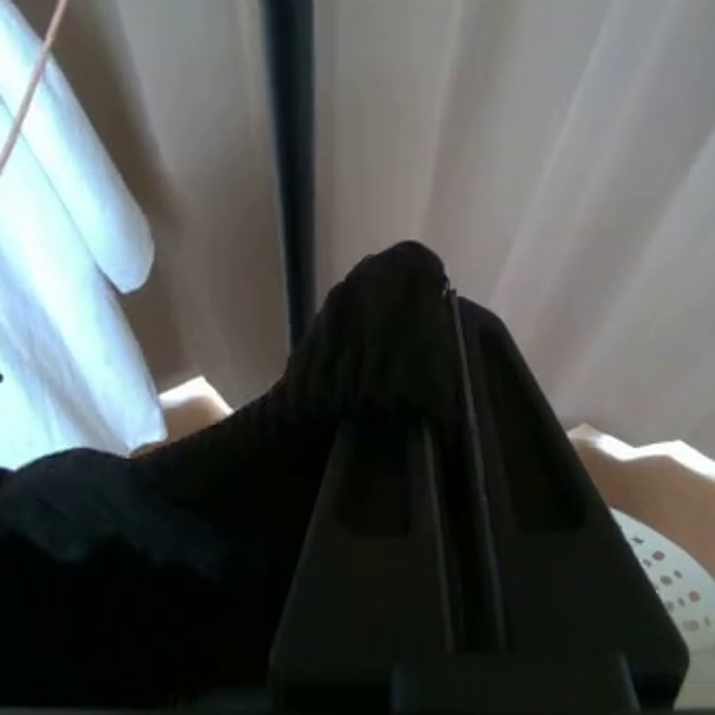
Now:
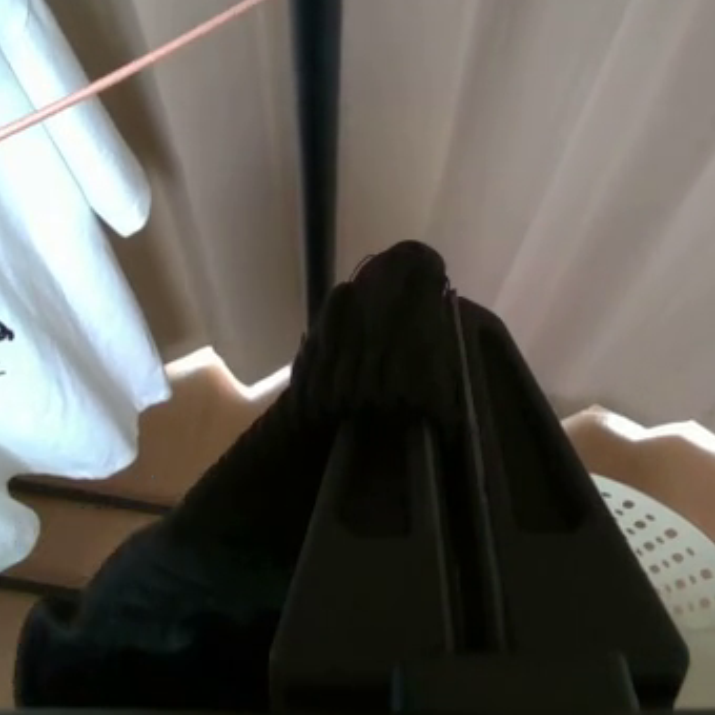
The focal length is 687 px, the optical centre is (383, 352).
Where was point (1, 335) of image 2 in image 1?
out of view
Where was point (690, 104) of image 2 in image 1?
[661, 137]
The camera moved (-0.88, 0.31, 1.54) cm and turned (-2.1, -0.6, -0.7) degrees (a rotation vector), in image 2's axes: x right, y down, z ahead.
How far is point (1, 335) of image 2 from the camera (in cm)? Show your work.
Match in image 1: out of view, so can't triangulate
Estimated depth ~ 60.5 cm
